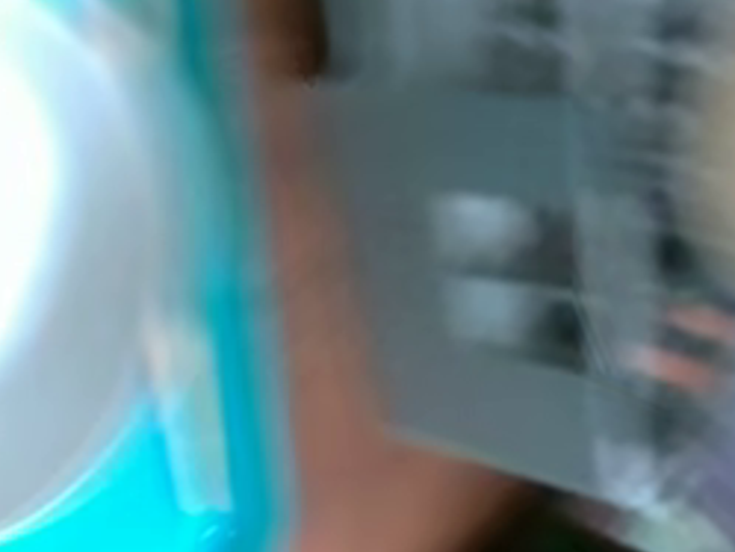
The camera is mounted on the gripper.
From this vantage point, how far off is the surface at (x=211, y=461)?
That's 0.314 metres.

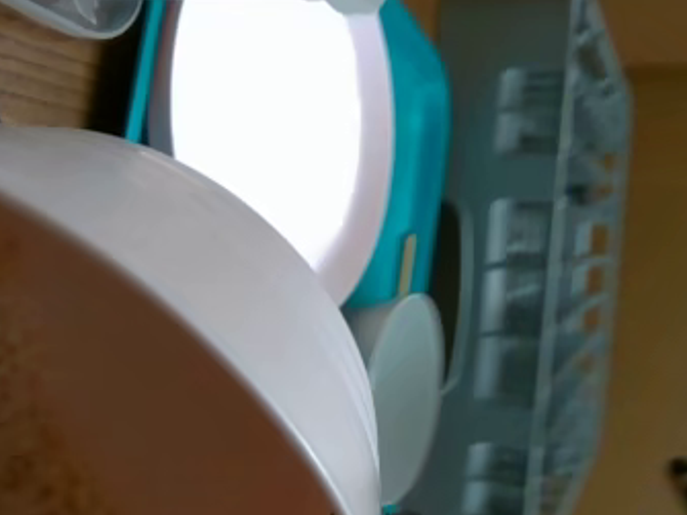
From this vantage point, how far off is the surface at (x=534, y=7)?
That's 0.485 metres.

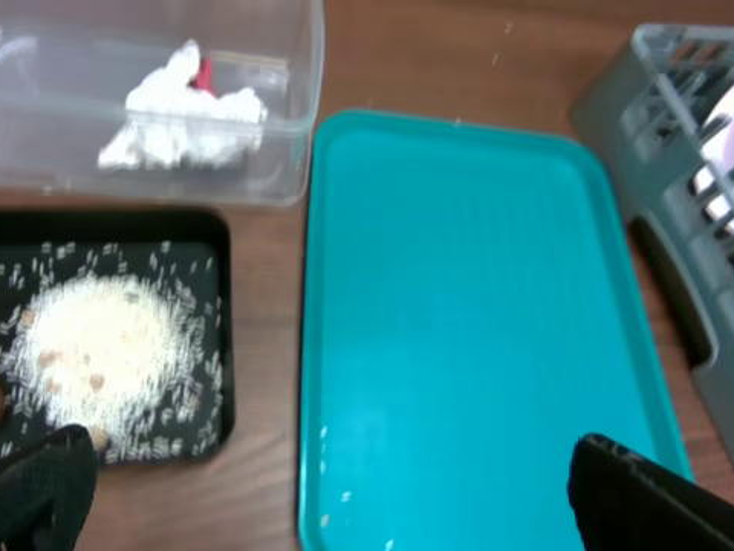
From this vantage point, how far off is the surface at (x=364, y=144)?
That's 0.486 metres.

